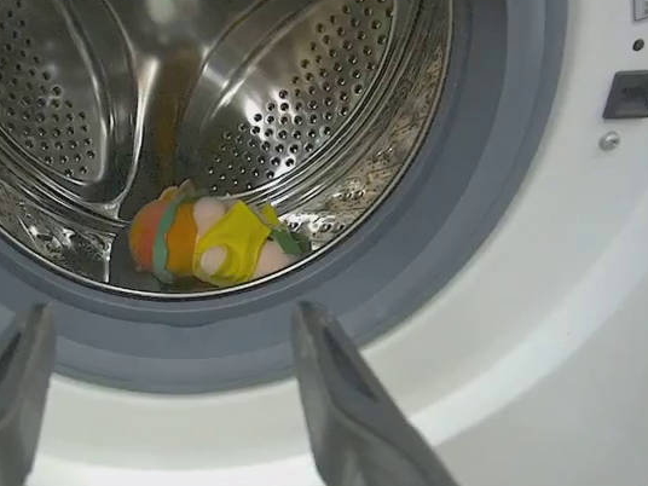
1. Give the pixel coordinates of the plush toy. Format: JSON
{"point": [208, 242]}
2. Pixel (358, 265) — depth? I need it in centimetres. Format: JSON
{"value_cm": 37.8}
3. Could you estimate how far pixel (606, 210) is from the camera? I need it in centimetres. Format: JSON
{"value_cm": 34.4}
